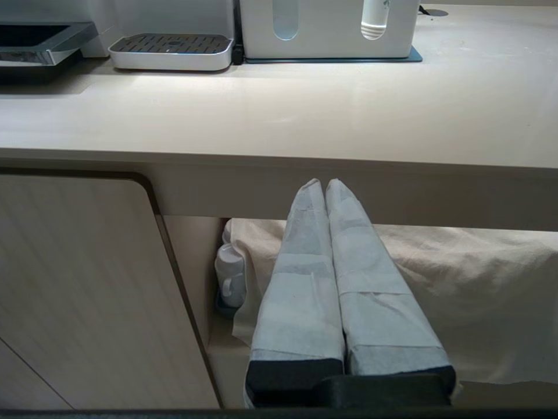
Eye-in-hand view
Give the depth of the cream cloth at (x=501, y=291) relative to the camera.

Approximately 699 mm.

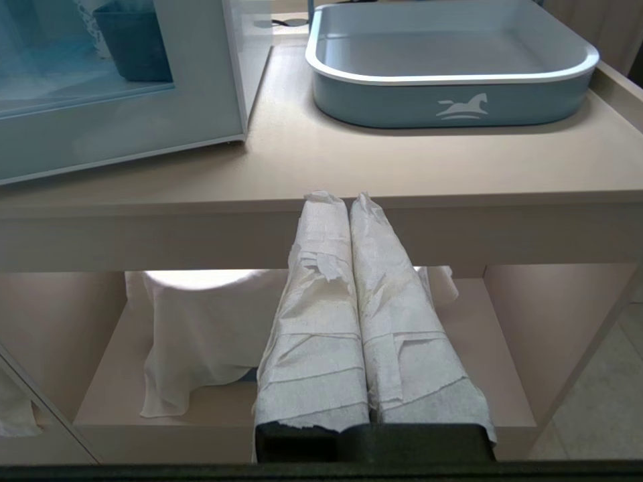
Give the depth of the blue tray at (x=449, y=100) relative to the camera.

Approximately 483 mm.

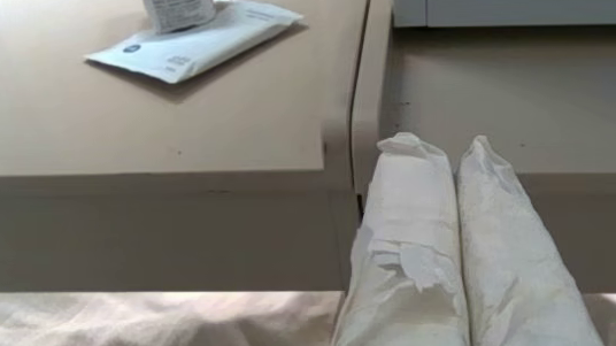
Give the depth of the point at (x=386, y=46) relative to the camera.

Approximately 457 mm.

